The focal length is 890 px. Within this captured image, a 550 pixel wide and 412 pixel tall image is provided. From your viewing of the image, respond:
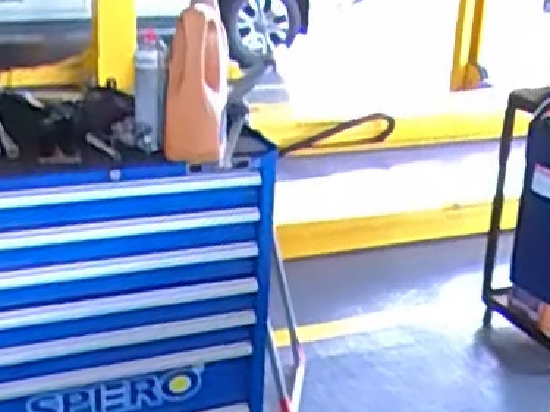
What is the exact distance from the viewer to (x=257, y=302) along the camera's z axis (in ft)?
5.89

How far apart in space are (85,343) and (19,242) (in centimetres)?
25.1

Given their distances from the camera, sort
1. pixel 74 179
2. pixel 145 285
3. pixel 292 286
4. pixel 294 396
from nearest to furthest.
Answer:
pixel 74 179, pixel 145 285, pixel 294 396, pixel 292 286

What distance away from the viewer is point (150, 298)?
172.5 cm

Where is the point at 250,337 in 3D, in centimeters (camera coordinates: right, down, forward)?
(-5.1, 27.2, 183.9)

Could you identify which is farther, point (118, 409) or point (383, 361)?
point (383, 361)

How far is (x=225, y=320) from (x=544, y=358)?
1.30 meters

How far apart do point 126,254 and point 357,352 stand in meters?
1.22

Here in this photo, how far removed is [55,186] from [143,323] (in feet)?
1.10

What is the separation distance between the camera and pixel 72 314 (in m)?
1.67

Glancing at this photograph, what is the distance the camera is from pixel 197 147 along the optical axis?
1.64m

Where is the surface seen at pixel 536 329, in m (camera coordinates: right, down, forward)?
(0.810, 0.382, 2.746)

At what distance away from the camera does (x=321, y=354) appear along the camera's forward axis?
2697 millimetres

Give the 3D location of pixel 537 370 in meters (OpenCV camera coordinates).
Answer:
(0.788, 0.493, 2.656)

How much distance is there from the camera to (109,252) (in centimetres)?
164.2

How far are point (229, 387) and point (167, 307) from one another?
0.25 metres

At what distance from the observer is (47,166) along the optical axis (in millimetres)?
1508

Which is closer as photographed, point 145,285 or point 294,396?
point 145,285

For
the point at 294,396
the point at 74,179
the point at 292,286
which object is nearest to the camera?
the point at 74,179

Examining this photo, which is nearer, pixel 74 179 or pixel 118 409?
pixel 74 179

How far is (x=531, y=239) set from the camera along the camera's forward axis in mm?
1833

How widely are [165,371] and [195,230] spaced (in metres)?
0.32

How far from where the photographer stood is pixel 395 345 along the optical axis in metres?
2.72
